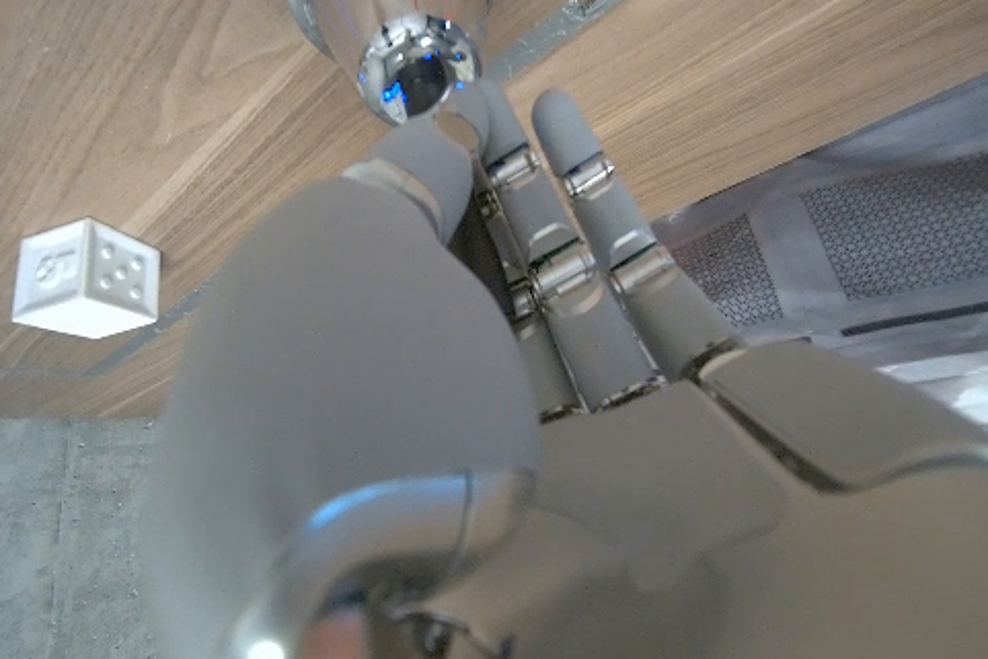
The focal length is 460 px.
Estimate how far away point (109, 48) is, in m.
0.20
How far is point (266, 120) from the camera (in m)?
0.25
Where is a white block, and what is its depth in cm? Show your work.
Position in the image: (87, 276)
Opposite edges: (82, 335), (96, 221)
Apparent span = √((96 − 82)² + (335 − 221)²) = 115 px
Real span ≈ 7.3 cm
Distance from the camera = focal length × real span ÷ apparent span = 460 × 7.3 ÷ 115 = 29.2 cm
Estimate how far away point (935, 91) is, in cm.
34.9
